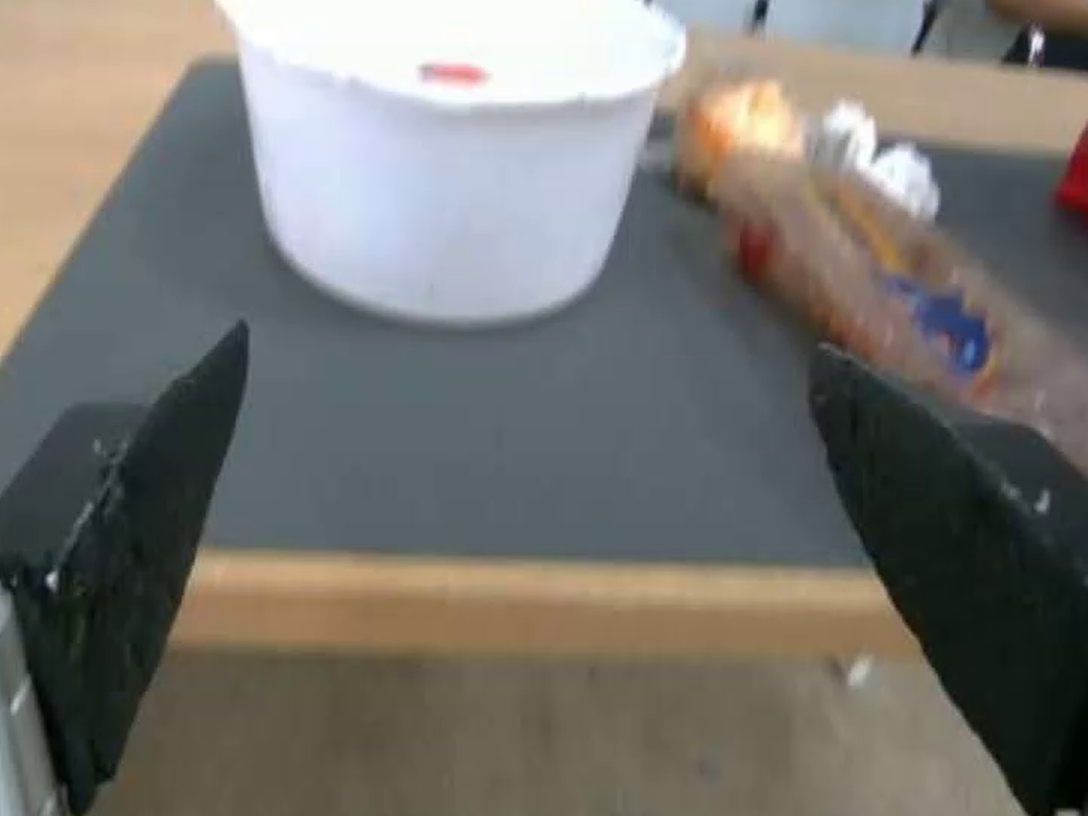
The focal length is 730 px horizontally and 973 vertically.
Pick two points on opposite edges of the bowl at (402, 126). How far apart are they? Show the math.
Physical span: about 18.5 cm
Edge pixels: (246, 109), (641, 153)
Apparent span = sqrt((641 - 246)^2 + (153 - 109)^2) = 397 px
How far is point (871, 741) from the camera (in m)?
1.20
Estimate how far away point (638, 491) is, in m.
0.29
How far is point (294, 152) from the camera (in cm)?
32.0
